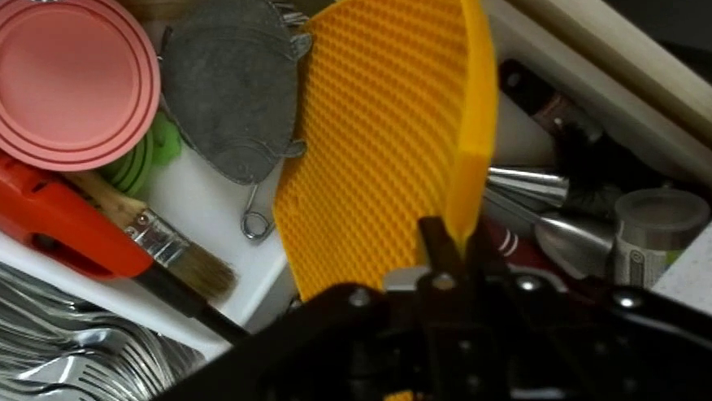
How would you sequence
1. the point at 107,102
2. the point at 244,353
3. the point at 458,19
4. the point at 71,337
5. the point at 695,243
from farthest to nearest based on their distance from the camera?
the point at 71,337, the point at 107,102, the point at 695,243, the point at 458,19, the point at 244,353

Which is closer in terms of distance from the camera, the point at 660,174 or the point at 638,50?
the point at 638,50

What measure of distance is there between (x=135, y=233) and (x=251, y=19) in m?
0.133

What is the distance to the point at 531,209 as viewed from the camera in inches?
14.33

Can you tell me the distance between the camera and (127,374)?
0.374m

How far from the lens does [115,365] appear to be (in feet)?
1.225

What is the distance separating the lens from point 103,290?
0.323 meters

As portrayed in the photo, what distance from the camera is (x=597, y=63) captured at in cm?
30.5

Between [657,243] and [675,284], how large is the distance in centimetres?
8.5

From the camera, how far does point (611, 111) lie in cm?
32.9

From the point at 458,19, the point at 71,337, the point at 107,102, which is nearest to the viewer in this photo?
the point at 458,19

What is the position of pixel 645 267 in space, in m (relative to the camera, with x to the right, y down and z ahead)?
(0.159, 0.037, 0.334)

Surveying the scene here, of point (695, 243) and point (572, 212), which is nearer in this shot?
point (695, 243)

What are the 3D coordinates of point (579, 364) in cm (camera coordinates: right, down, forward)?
(3.5, 2.6, 9.4)

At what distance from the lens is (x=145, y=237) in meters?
0.327

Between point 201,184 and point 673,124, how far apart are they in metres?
0.261

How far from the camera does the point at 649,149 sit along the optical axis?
0.349 meters

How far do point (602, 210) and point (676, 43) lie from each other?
102 millimetres

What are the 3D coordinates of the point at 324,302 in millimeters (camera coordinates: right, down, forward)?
(-6, 20, 118)

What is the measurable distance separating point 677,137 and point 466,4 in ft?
0.672

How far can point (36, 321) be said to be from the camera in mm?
354

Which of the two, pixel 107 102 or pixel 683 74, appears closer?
pixel 683 74

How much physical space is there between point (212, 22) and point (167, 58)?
31 millimetres
